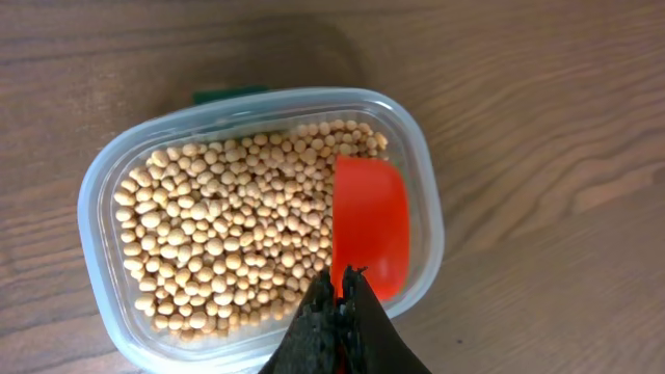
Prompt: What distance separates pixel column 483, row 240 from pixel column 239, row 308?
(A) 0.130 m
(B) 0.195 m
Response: B

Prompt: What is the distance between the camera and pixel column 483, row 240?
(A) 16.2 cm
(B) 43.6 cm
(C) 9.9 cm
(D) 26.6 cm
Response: D

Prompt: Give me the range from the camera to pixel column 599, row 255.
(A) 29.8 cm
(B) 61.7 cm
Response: A

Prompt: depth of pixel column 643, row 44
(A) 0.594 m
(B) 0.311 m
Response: B

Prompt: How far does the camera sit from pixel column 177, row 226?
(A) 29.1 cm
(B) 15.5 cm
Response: B

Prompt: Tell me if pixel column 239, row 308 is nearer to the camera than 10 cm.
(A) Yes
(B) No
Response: B

